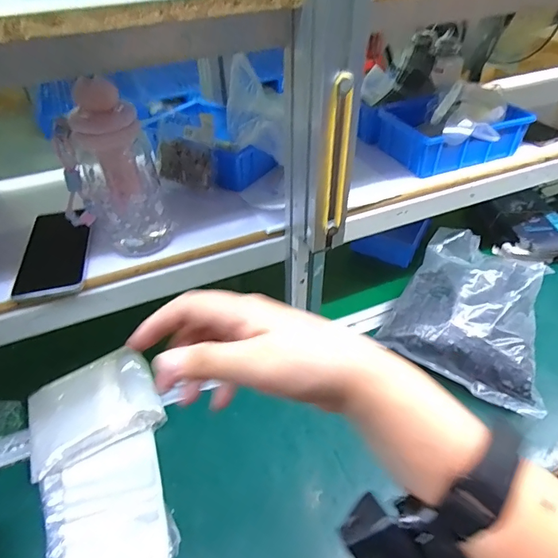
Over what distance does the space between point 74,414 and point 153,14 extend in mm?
502

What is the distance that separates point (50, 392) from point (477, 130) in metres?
0.709

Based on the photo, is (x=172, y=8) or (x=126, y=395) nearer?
(x=172, y=8)

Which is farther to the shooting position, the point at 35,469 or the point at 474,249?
the point at 474,249

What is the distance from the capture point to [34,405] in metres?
0.596

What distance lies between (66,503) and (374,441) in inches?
18.55

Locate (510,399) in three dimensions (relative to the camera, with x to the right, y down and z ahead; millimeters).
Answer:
(326, 170, 576)

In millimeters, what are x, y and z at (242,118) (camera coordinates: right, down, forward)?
(-58, -254, 648)

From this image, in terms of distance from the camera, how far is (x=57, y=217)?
22.36 inches

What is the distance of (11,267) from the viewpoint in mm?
482

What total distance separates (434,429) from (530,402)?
0.463 meters

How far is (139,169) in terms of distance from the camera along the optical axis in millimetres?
463

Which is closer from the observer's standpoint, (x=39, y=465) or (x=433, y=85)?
(x=39, y=465)

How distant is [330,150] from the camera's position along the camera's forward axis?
384 mm

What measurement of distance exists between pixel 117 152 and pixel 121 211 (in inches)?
2.55

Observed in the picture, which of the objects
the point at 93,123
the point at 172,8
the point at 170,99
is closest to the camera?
the point at 172,8

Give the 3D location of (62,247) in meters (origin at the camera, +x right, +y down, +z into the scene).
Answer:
(-0.295, -0.043, 0.558)

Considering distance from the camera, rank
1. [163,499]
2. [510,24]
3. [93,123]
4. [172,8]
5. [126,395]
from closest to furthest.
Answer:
[172,8] < [93,123] < [163,499] < [126,395] < [510,24]

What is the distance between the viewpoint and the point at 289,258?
22.38 inches

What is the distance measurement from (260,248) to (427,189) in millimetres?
272

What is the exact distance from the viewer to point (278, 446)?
0.562 m

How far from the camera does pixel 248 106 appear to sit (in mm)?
646

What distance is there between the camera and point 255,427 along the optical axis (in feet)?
1.906
